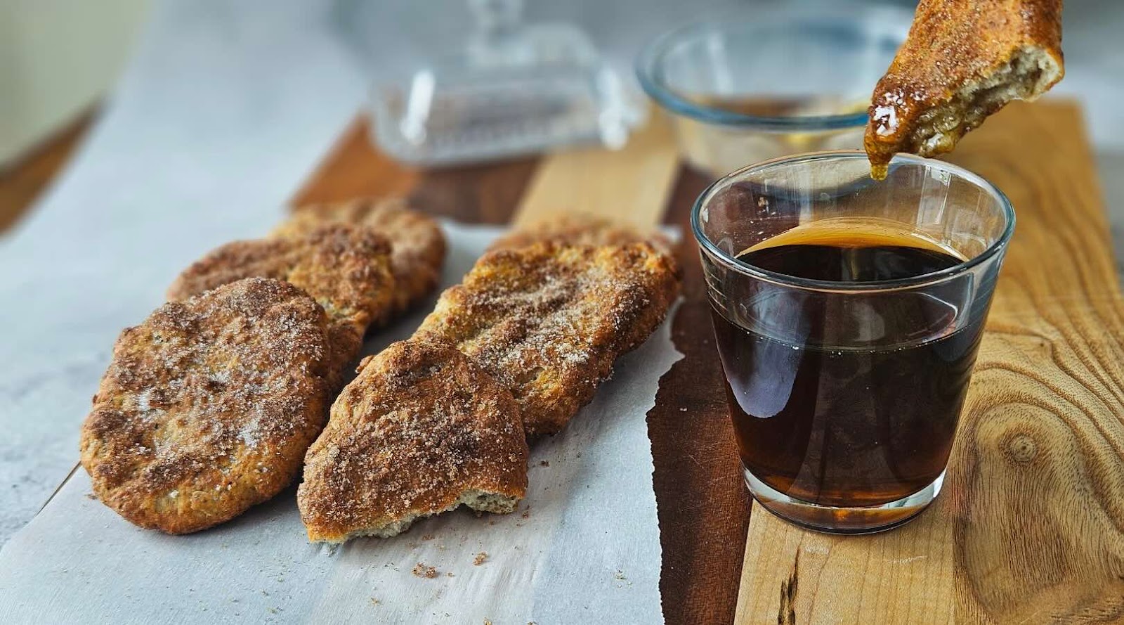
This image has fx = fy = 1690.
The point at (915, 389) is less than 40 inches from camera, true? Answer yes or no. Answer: yes
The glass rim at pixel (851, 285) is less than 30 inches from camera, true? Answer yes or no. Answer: yes
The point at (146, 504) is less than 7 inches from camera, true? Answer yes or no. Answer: no
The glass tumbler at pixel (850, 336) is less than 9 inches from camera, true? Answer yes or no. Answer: no
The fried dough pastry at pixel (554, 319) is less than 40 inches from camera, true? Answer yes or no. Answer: yes
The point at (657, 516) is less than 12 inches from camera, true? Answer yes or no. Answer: no
